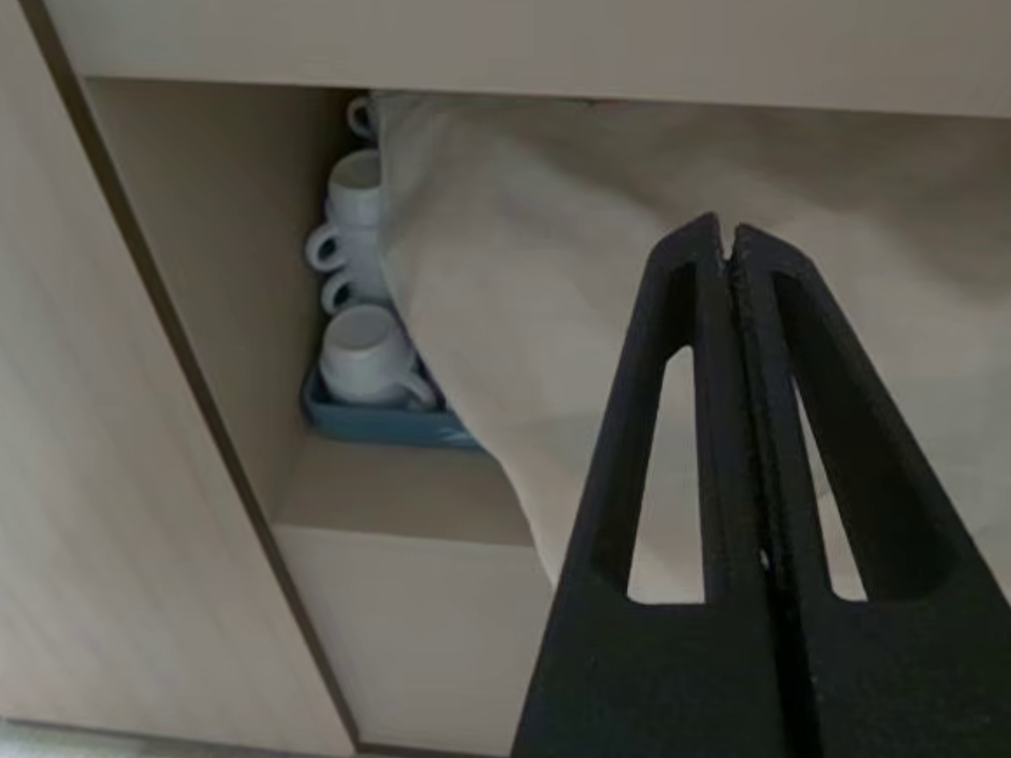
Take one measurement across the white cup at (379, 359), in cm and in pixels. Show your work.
Physical size ~ 7.2 cm
Endpoints: (376, 405), (384, 309)
Size in pixels = sqrt((384 - 376)**2 + (405 - 309)**2) = 96 px
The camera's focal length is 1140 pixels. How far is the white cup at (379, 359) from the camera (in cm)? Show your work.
Depth = focal length * physical size / size in pixels = 1140 * 7.2 / 96 = 85.5 cm
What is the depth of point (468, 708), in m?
0.999
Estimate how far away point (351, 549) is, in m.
0.840
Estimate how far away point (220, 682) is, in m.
0.991
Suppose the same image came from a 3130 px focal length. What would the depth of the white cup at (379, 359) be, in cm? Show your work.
Depth = focal length * physical size / size in pixels = 3130 * 7.2 / 96 = 234.8 cm
